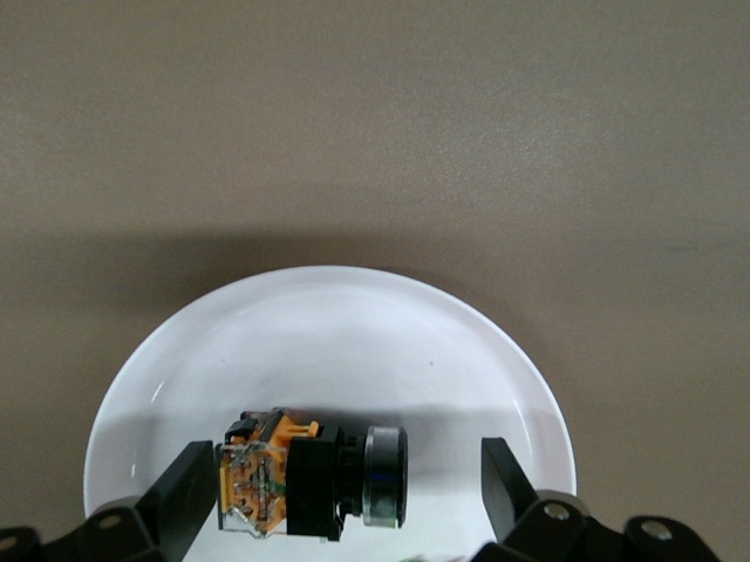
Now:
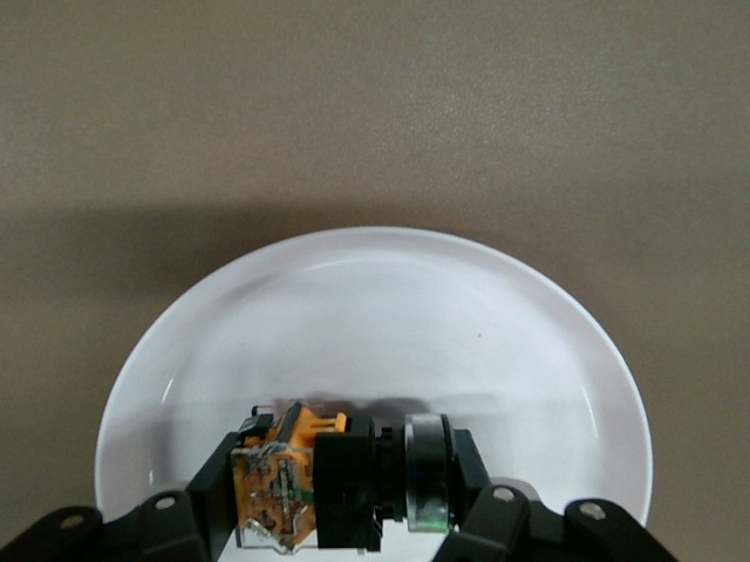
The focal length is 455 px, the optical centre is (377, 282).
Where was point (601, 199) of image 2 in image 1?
[539, 250]
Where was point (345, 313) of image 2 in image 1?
[314, 337]
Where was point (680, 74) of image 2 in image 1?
[606, 150]
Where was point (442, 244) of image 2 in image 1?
[399, 283]
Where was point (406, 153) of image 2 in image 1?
[373, 204]
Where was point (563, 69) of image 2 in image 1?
[508, 141]
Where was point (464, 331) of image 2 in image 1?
[417, 358]
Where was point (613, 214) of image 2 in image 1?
[549, 264]
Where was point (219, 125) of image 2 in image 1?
[215, 172]
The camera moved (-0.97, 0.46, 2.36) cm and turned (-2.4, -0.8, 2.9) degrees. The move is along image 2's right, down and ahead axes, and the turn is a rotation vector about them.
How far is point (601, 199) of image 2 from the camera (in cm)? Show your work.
Same point in image 1: (539, 250)
Lens distortion: small
Without the rotation = (539, 250) rotated by (2.4, 0.8, -2.9) degrees = (545, 222)
Shift in x = 545 - 601 = -56 px
Pixels from centre = 545 - 377 = 168 px
Depth = (focal length × move right - pixels from centre × move ahead) / shift = (455 × (-0.97) - 168 × 2.36) / (-56) = (-441.35 - 396.48) / (-56) = -837.83 / (-56) = 15.0 cm
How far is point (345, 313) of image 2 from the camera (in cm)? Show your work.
Same point in image 1: (314, 337)
Lens distortion: small
Without the rotation = (314, 337) rotated by (2.4, 0.8, -2.9) degrees = (323, 321)
Shift in x = 323 - 345 = -22 px
Pixels from centre = 323 - 377 = -54 px
Depth = (focal length × move right - pixels from centre × move ahead) / shift = (455 × (-0.97) - (-54) × 2.36) / (-22) = (-441.35 - (-127.44)) / (-22) = -313.91 / (-22) = 14.3 cm
